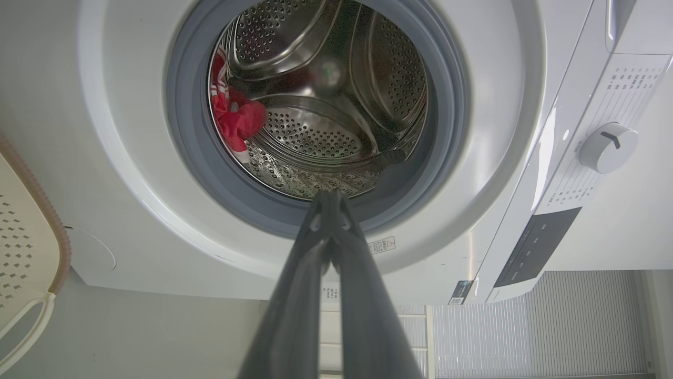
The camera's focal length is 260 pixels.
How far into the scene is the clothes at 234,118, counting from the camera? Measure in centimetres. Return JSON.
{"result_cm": 40.8}
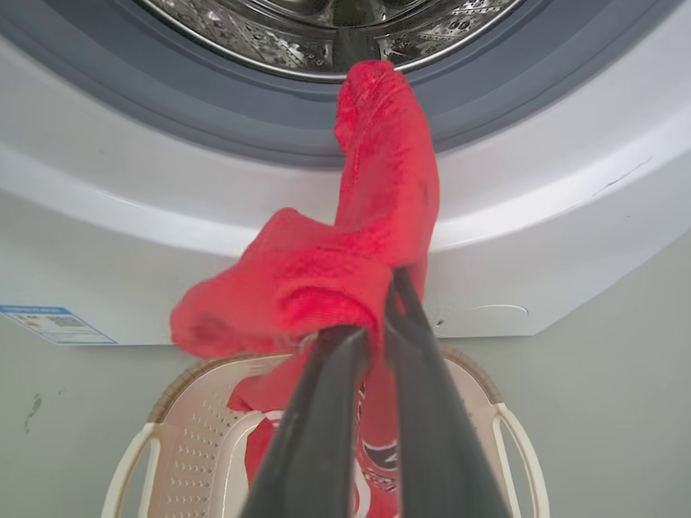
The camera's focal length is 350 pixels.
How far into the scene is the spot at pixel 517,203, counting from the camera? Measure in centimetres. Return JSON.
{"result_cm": 24.6}
